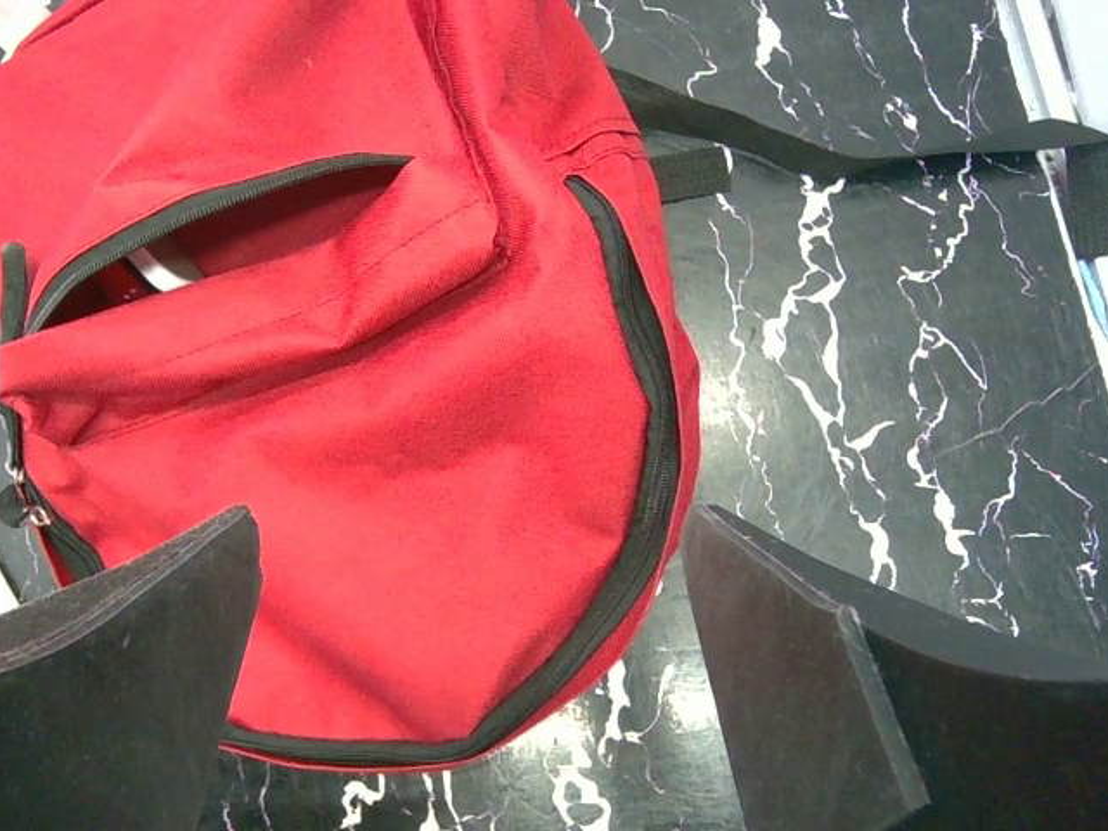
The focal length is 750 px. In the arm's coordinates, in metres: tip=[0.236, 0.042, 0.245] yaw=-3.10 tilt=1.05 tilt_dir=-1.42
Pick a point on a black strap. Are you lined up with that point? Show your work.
Black strap: at (667, 111)
Going straight down, the gripper lands at: (548, 535)
Offset right in the picture: about 0.061 m
Offset up in the picture: about 0.216 m
Picture right, in the arm's axes = (cos(yaw), sin(yaw)) = (cos(-3.10), sin(-3.10)) = (-0.999, -0.042)
Picture up, in the arm's axes = (-sin(yaw), cos(yaw)) = (0.042, -0.999)
Move = offset right * picture right + offset up * picture up = 0.061 * (-0.999, -0.042) + 0.216 * (0.042, -0.999) = (-0.052, -0.218) m
Goal = tip + move = (0.236, 0.042) + (-0.052, -0.218) = (0.184, -0.176) m
Length of the move = sqrt((-0.052)^2 + (-0.218)^2) = 0.224 m
Lined up (within 0.02 m)? 0.224 >= 0.02, so no
